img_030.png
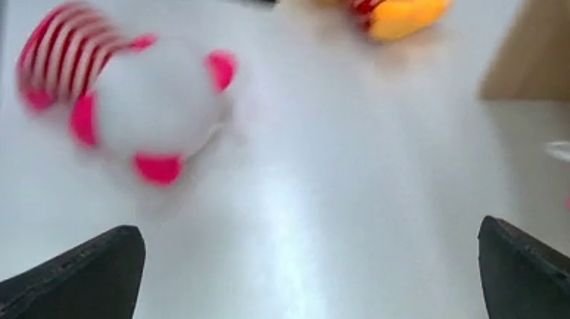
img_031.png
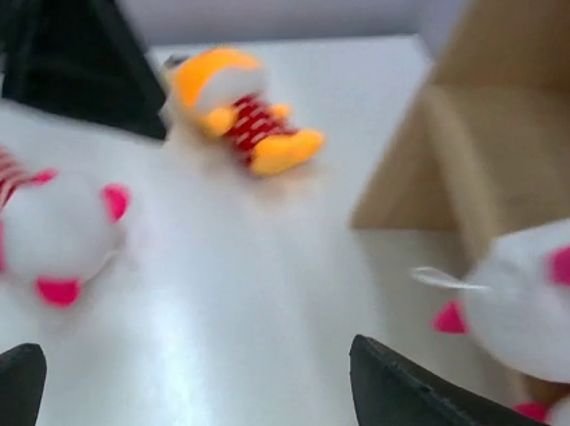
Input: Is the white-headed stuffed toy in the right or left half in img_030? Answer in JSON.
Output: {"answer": "left"}
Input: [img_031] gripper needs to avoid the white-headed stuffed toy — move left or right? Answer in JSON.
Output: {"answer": "right"}
